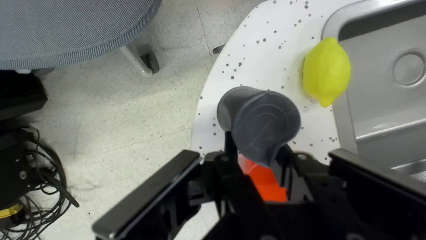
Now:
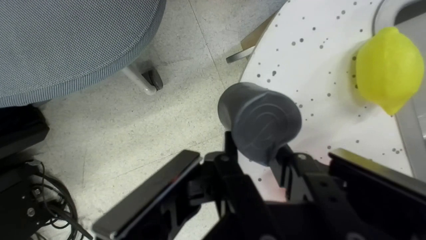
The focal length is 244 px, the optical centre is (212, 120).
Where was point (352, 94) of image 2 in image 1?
[300, 88]
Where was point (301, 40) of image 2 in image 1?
[264, 40]
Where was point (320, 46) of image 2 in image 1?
[279, 47]
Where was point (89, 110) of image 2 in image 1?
[87, 85]
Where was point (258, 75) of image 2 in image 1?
[227, 64]
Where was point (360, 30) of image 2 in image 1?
[312, 37]
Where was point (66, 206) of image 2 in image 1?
[57, 174]
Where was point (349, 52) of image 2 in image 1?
[301, 54]
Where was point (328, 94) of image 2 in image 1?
[282, 87]
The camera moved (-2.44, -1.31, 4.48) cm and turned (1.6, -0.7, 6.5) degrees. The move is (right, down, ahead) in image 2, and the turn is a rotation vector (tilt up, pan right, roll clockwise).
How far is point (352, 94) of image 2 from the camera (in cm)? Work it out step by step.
In image 1: (300, 88)
Lens distortion: small
Without the rotation = (300, 88) rotated by (-1.6, 0.7, -6.5) degrees = (299, 85)
Disparity in x = 299 - 352 = -53 px
Pixels from centre = 299 - 212 = 87 px
Depth = (focal length × move right - pixels from centre × move ahead) / disparity = (244 × (-2.44) - 87 × 4.48) / (-53) = (-595.36 - 389.76) / (-53) = -985.12 / (-53) = 18.6 cm
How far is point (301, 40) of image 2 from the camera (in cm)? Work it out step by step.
In image 1: (264, 40)
Lens distortion: small
Without the rotation = (264, 40) rotated by (-1.6, 0.7, -6.5) degrees = (258, 42)
Disparity in x = 258 - 301 = -43 px
Pixels from centre = 258 - 212 = 46 px
Depth = (focal length × move right - pixels from centre × move ahead) / disparity = (244 × (-2.44) - 46 × 4.48) / (-43) = (-595.36 - 206.08) / (-43) = -801.44 / (-43) = 18.6 cm
